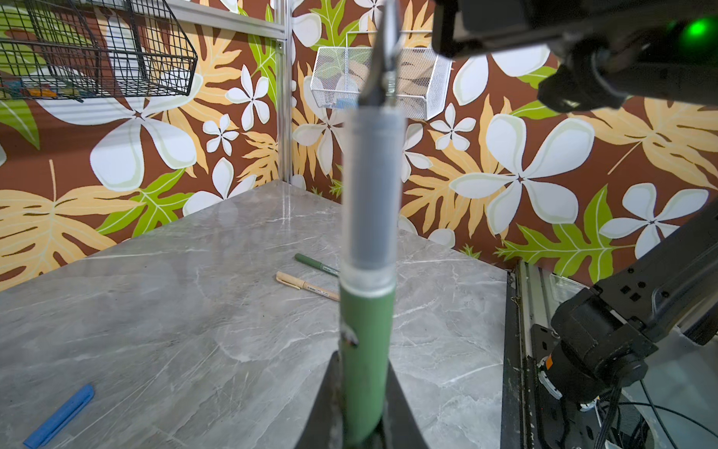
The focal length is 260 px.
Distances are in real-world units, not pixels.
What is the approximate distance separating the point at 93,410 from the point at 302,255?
335 mm

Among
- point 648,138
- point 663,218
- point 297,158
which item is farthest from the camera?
point 297,158

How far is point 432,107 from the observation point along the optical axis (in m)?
0.499

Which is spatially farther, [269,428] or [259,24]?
[259,24]

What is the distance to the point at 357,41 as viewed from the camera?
616 millimetres

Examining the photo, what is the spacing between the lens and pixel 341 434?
6.4 centimetres

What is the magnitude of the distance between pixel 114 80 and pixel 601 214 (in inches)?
35.75

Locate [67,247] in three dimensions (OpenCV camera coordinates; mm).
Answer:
(-506, 37, 445)

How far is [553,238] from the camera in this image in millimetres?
585

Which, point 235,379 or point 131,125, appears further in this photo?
point 131,125

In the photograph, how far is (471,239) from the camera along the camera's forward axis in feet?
2.218

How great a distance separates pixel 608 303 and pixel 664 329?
46 millimetres

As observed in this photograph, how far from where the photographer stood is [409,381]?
36.4cm

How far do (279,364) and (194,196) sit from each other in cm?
46.3

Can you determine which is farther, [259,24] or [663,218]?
[259,24]

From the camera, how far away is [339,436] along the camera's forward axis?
0.062m

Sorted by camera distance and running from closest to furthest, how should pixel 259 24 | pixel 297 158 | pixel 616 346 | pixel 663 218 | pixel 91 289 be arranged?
pixel 616 346 < pixel 91 289 < pixel 663 218 < pixel 259 24 < pixel 297 158

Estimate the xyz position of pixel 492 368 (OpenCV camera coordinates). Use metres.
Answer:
(0.203, 0.205, 0.398)

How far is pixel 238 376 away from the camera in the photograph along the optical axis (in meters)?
0.337

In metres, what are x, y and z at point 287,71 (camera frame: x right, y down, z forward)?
(-0.203, -0.406, 0.725)

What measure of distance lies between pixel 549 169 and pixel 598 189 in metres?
0.091

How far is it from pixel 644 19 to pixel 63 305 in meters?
0.625

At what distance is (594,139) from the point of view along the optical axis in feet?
1.587
